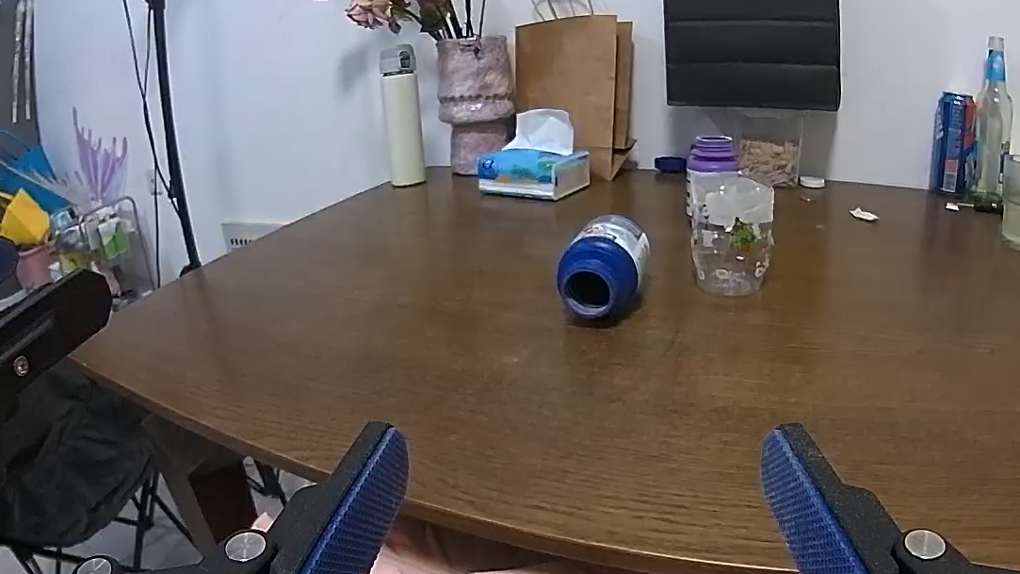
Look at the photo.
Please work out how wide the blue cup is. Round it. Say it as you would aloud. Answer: Seven centimetres.
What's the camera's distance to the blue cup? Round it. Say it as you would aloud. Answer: Forty-two centimetres.
